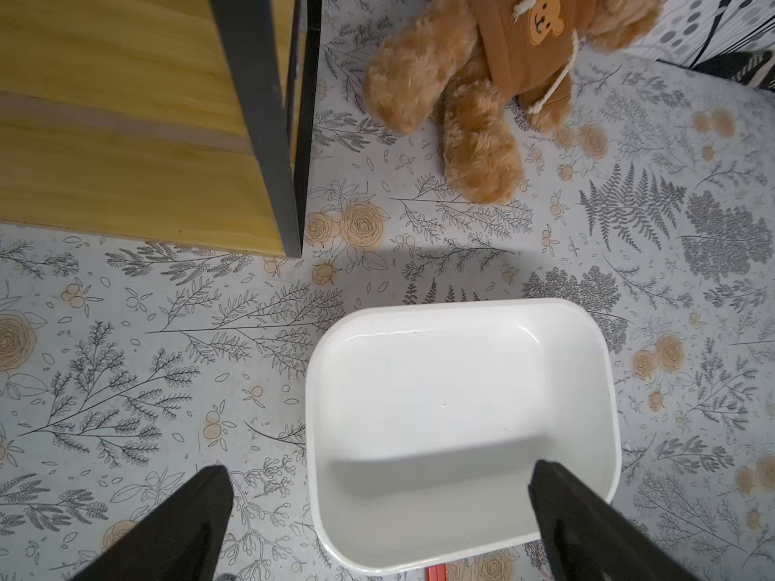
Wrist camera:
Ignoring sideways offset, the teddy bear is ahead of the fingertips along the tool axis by 0.260 m.
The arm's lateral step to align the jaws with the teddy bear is 0.091 m to the right.
